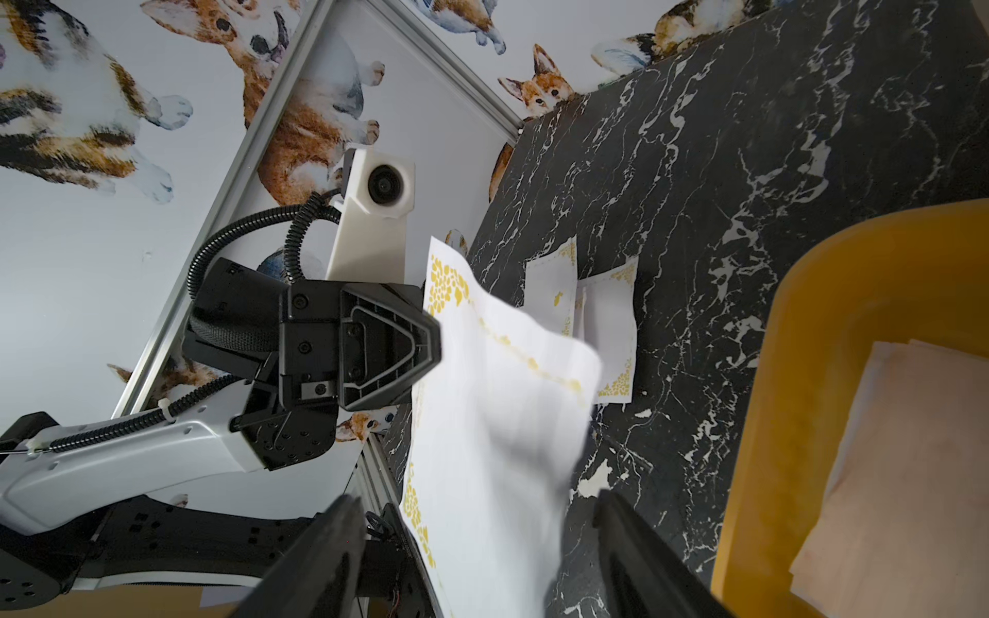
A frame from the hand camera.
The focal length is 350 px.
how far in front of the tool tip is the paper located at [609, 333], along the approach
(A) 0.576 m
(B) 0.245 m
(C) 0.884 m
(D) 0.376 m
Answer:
(B)
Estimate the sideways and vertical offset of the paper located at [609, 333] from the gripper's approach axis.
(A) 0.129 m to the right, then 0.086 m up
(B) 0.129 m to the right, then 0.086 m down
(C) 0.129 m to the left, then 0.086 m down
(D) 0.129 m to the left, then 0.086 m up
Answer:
(B)
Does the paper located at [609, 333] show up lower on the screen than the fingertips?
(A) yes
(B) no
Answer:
(B)
